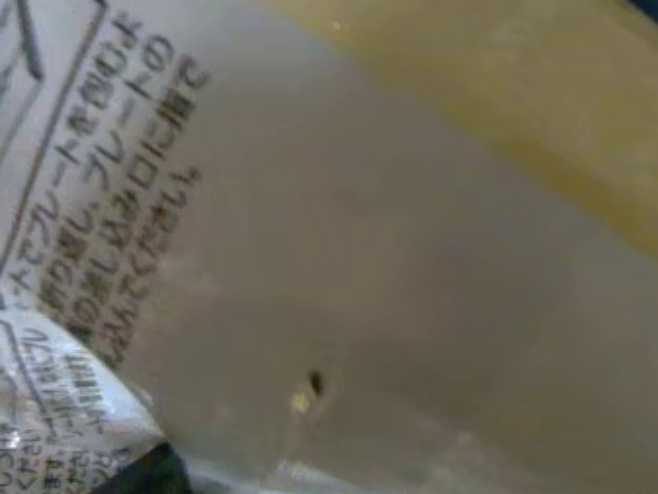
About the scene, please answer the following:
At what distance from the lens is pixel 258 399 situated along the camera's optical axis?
0.251ft

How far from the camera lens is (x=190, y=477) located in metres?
0.09

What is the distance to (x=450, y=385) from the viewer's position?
70 mm

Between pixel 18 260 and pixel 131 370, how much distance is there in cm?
1.7

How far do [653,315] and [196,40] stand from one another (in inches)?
2.06

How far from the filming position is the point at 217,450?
0.08 metres

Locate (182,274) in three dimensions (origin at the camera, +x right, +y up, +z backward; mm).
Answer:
(-15, -3, -70)

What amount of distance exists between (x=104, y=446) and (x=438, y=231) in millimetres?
56

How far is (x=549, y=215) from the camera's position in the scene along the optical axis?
0.06 m

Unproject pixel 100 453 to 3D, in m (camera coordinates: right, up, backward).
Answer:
(-0.030, -0.028, -0.090)

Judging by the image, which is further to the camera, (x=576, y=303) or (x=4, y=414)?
(x=4, y=414)

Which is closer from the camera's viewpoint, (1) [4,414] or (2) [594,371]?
(2) [594,371]

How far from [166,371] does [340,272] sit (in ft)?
0.09

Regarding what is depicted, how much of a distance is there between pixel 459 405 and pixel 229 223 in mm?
32

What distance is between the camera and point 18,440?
91 mm

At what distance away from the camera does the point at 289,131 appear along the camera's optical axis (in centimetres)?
6.2

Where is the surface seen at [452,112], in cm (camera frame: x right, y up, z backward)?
(1.2, 1.3, -5.9)

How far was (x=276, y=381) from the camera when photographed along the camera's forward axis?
0.245ft

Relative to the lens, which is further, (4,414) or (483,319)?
(4,414)

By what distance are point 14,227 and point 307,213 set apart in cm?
3.4

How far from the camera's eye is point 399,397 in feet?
0.24
